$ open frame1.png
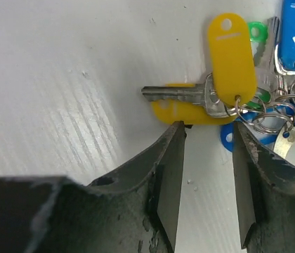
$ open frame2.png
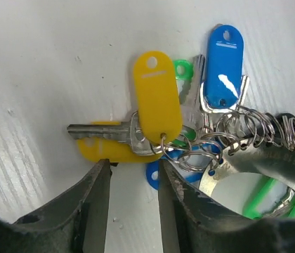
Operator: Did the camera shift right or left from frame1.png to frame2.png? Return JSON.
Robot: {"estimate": "right"}
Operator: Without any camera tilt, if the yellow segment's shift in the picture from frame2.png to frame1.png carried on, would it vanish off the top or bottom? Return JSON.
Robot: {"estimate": "top"}
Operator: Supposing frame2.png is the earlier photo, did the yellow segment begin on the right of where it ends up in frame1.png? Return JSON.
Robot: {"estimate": "no"}
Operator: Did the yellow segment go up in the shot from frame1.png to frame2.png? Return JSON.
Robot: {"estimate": "no"}
